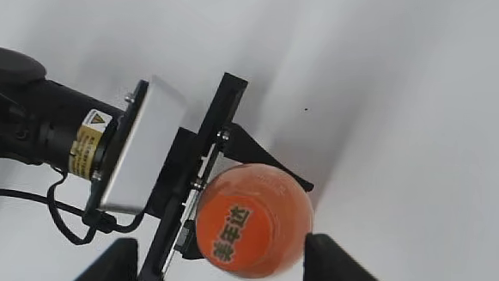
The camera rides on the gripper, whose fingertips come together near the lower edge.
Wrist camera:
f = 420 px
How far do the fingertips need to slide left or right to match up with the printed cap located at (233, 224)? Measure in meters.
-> right by 0.005 m
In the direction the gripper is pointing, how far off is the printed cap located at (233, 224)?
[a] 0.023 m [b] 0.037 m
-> [b]
